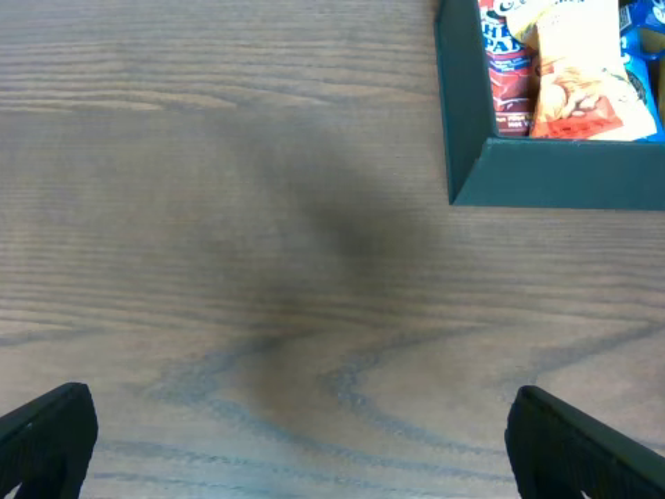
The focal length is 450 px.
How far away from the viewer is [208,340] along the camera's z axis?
283mm

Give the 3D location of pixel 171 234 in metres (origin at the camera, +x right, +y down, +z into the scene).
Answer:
(-0.115, -0.010, 0.311)

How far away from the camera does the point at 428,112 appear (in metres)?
0.356

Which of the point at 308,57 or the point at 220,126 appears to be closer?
the point at 220,126

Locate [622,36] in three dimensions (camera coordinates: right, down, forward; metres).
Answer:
(0.178, -0.131, 0.290)

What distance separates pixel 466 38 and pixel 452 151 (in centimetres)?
7.5

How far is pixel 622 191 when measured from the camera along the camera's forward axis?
302mm

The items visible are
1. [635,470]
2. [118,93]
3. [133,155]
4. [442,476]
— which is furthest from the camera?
[118,93]

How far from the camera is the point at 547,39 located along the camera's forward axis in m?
0.269

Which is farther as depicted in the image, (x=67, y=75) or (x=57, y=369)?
(x=67, y=75)

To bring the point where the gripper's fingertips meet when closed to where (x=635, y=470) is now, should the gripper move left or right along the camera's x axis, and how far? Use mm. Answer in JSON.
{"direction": "right", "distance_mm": 49}

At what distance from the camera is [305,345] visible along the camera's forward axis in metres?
0.284

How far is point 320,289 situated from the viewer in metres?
0.299

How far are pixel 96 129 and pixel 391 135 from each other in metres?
0.233

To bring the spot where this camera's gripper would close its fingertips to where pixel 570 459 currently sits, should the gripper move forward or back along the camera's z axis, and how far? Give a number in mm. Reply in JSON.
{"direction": "back", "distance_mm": 18}

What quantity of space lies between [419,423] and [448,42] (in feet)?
0.907

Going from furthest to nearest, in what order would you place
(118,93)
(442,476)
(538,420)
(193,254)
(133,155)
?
(118,93), (133,155), (193,254), (442,476), (538,420)

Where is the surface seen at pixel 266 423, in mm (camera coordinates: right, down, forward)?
(-40, 104, 266)

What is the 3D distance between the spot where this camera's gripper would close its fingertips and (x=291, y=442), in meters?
0.186

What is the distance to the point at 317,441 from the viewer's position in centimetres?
26.3

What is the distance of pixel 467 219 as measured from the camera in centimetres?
32.1

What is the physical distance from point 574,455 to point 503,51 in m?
0.300

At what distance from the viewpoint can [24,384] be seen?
0.883 ft

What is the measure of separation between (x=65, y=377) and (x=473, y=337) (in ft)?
0.849

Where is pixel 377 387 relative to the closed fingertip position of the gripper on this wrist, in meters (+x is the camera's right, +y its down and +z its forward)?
(0.035, 0.050, 0.181)

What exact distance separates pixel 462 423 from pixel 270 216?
18.0cm

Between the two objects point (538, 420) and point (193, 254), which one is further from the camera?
point (193, 254)
